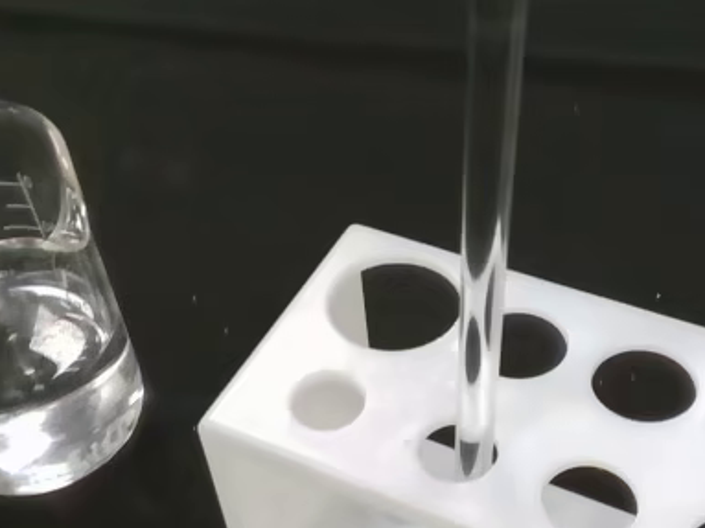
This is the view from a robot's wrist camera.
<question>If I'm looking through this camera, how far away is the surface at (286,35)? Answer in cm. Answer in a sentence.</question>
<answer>From the viewpoint of this photo, the surface at (286,35) is 51.0 cm away.</answer>
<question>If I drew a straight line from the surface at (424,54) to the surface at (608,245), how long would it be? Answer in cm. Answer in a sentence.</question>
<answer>The 3D distance between the surface at (424,54) and the surface at (608,245) comes to 13.9 cm.</answer>
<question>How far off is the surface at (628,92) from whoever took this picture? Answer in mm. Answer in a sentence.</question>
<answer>Measured from the camera, the surface at (628,92) is 461 mm away.</answer>
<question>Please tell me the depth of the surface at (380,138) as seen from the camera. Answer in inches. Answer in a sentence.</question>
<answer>From the viewpoint of this photo, the surface at (380,138) is 17.8 in away.</answer>
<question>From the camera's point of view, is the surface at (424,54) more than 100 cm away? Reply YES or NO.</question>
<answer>NO</answer>
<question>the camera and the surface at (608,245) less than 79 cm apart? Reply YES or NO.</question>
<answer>YES</answer>
